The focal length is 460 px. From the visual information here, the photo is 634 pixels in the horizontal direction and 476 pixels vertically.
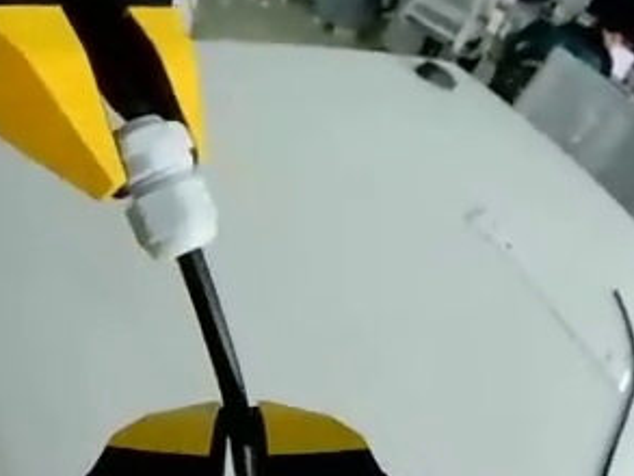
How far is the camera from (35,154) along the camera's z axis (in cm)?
8.5

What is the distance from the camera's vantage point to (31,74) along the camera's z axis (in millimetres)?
74

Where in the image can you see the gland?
(163, 193)

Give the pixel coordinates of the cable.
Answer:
(219, 347)

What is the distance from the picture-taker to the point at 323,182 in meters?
0.490

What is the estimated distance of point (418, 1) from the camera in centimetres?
267.1

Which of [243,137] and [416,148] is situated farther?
[416,148]

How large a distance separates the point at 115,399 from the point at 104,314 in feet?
0.204

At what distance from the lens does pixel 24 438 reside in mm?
199

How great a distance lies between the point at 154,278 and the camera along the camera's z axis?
31.7 cm

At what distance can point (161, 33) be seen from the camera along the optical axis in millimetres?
112

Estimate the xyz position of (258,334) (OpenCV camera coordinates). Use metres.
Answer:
(-0.040, 0.069, 0.321)

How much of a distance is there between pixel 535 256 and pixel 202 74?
50.6 cm

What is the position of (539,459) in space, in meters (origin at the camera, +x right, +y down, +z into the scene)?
(0.199, 0.192, 0.328)

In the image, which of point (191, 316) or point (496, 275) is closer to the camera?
point (191, 316)

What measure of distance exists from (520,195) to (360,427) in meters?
0.520

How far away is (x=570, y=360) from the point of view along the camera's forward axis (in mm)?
437

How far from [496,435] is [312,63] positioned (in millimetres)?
630
